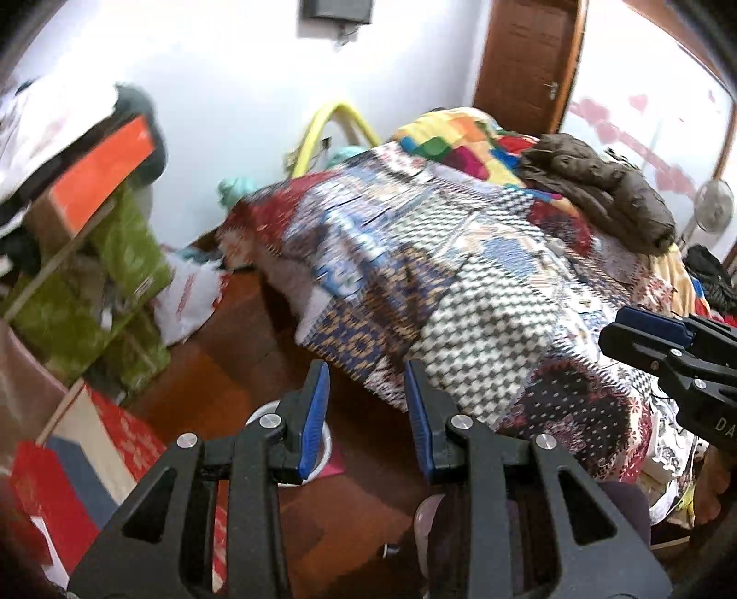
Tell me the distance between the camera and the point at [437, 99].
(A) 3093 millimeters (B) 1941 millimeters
B
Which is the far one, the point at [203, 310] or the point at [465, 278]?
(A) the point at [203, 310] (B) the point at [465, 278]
A
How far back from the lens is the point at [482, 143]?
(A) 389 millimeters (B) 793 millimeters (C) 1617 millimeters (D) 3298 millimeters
B
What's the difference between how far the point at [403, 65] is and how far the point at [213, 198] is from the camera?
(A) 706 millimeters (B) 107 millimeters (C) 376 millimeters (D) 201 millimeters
C
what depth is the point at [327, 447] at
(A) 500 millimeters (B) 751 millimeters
A
